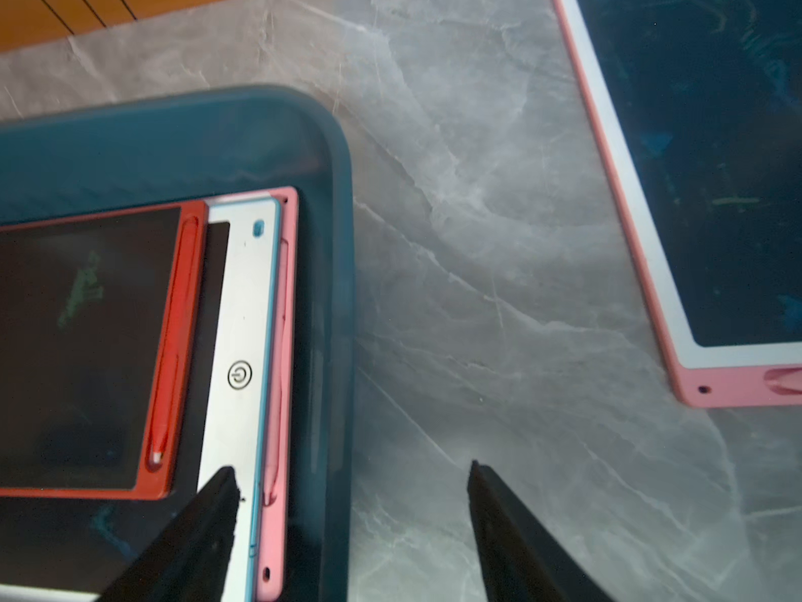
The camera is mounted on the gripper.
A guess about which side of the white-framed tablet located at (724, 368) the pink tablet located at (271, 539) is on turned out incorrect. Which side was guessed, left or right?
Right
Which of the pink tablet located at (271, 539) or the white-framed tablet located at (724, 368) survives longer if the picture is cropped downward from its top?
The pink tablet
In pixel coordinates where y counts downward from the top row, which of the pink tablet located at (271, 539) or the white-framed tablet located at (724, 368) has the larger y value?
The pink tablet
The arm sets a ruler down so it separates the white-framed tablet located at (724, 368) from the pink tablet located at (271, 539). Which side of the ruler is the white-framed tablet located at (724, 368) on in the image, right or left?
Right
